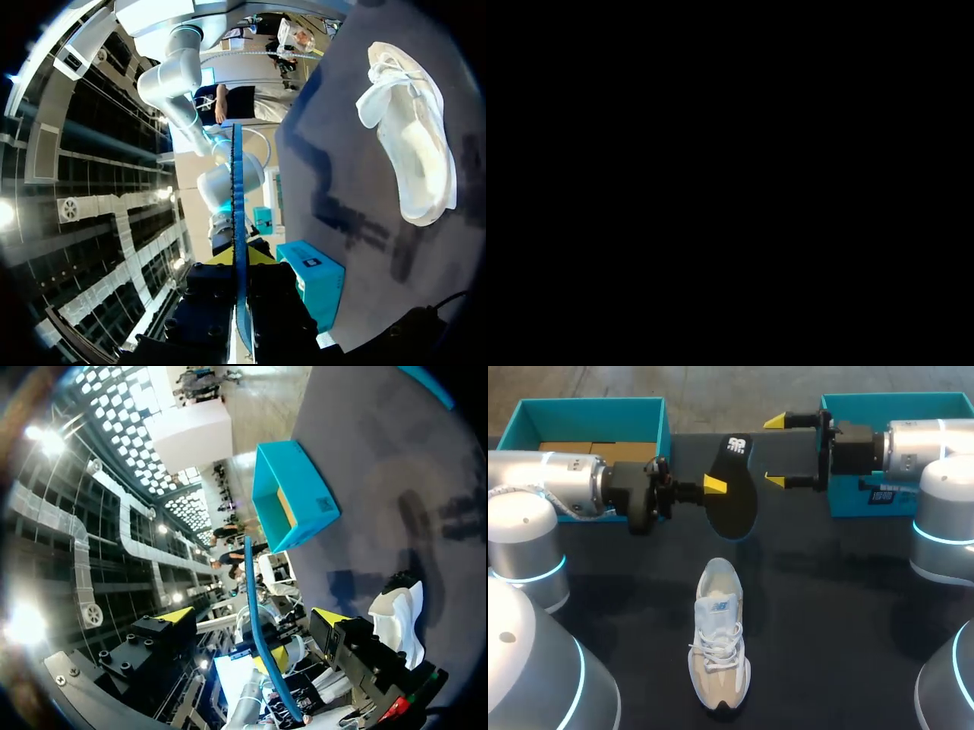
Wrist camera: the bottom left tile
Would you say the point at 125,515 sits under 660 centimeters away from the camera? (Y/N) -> Y
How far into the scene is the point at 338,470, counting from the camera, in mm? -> About 324 millimeters from the camera.
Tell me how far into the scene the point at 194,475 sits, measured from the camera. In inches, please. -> It's roughly 246.6 inches from the lens.
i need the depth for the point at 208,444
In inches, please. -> The camera is 170.5 inches from the point at 208,444.
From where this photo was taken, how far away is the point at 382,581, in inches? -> Maybe 11.2 inches.
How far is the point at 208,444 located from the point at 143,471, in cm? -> About 314.7 centimeters apart.
